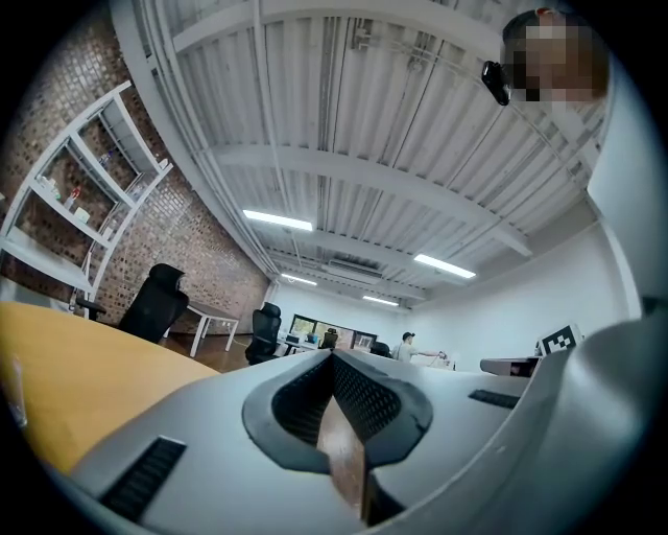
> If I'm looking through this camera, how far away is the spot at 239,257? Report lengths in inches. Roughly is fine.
Somewhere near 148 in.
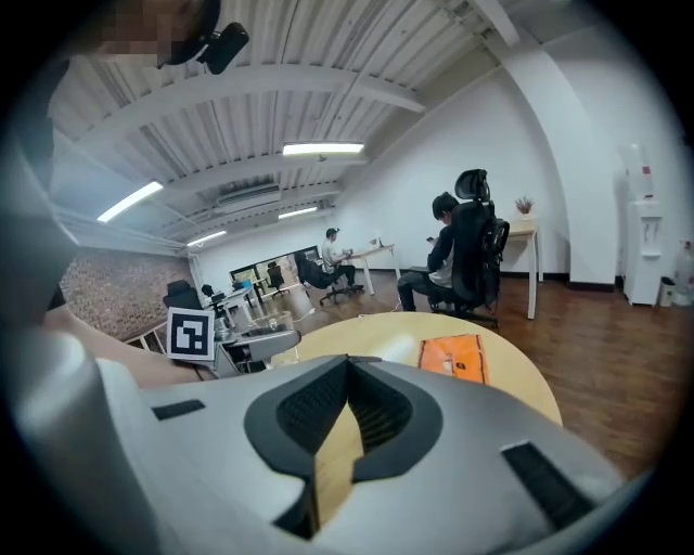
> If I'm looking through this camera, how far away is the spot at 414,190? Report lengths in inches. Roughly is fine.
Somewhere near 102 in.
